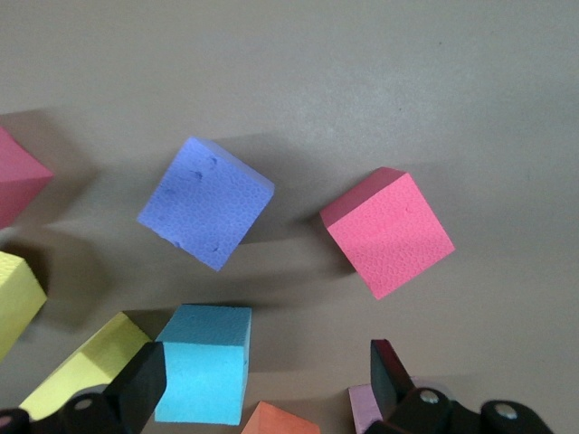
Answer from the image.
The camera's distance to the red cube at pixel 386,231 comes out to 215mm.
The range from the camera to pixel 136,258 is 276mm.
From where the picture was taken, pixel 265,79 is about 251mm away.
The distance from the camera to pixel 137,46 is 246mm.
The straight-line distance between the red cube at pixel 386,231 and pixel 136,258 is 193mm.
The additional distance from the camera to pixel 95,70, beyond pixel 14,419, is 153mm.
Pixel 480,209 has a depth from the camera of 273mm.
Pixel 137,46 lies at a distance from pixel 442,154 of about 236mm.
